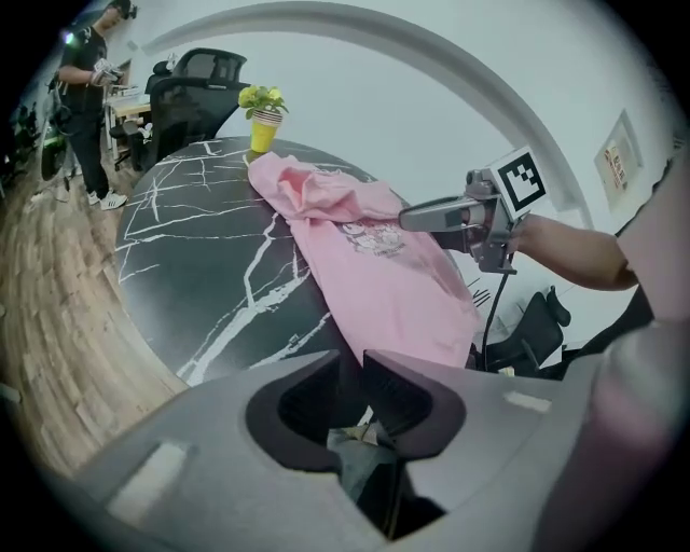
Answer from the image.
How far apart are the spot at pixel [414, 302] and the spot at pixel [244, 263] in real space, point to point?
~22.7 centimetres.
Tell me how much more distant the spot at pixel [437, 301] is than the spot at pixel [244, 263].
~10.1 centimetres.
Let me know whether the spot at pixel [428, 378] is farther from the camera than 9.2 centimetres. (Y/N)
N.
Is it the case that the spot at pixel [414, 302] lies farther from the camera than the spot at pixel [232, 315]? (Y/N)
Y.
